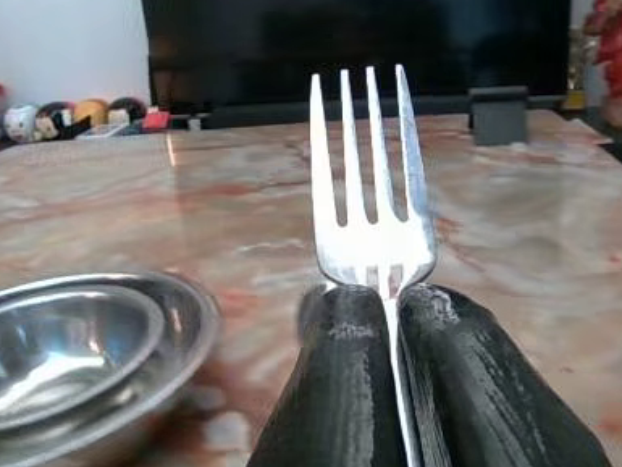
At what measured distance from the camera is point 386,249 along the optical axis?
12.3cm

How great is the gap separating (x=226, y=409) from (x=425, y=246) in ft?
0.753

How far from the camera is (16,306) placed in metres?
0.356

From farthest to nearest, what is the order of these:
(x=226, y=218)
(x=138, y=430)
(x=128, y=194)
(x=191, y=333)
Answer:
(x=128, y=194)
(x=226, y=218)
(x=191, y=333)
(x=138, y=430)

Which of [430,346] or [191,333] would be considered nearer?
[430,346]

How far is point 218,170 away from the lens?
0.797 metres

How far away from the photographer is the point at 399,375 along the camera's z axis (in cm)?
8.8

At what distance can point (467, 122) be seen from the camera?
36.78 inches

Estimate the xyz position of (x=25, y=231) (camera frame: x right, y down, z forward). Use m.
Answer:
(-0.275, -0.001, 0.640)

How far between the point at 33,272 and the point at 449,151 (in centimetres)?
48.2

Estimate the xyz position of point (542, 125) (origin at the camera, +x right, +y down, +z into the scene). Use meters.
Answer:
(0.311, -0.145, 0.876)

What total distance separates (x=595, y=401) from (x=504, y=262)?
17.0cm

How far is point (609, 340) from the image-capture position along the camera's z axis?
1.168ft

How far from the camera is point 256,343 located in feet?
1.266

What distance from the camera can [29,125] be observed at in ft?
6.305

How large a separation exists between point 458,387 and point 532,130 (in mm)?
838

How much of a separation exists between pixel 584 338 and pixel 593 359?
2.1 centimetres

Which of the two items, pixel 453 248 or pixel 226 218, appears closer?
pixel 453 248

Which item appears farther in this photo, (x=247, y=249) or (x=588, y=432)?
(x=247, y=249)

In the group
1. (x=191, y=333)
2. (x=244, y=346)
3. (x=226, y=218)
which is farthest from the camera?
(x=226, y=218)

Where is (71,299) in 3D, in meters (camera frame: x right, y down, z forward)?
(-0.129, 0.036, 0.359)

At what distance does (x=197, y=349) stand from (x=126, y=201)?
17.73 inches

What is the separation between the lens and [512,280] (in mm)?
436
